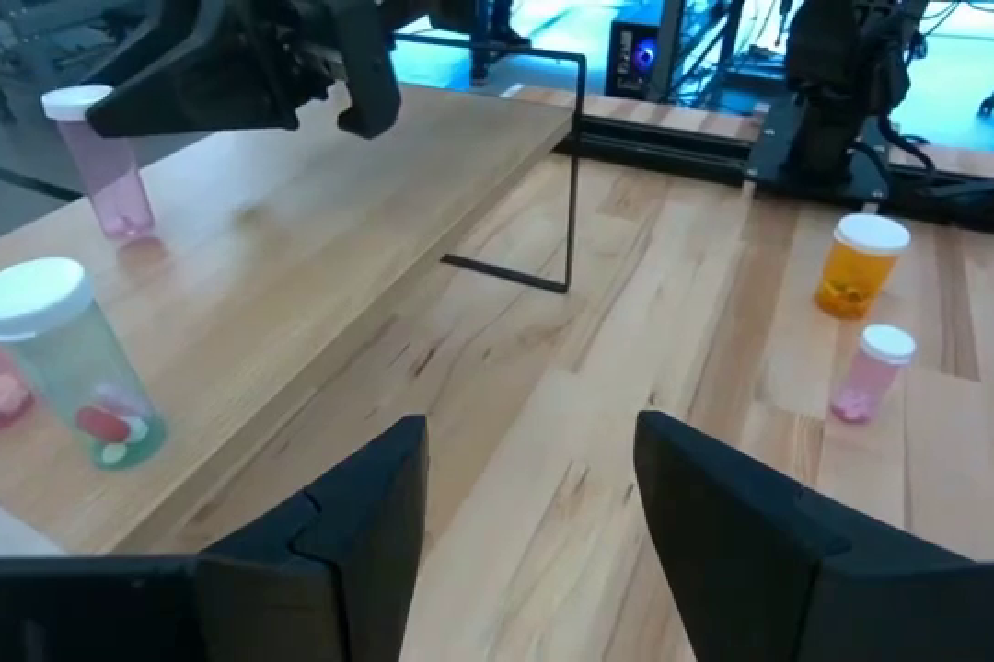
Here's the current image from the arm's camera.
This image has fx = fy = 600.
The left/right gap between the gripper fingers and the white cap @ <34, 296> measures 0.12 meters left.
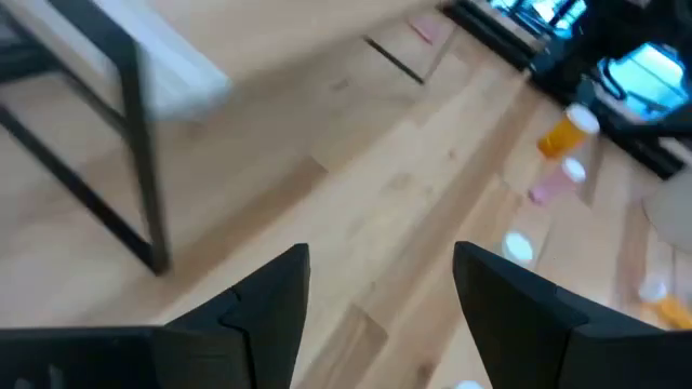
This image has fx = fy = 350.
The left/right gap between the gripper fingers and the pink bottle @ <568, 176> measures 0.24 meters right.
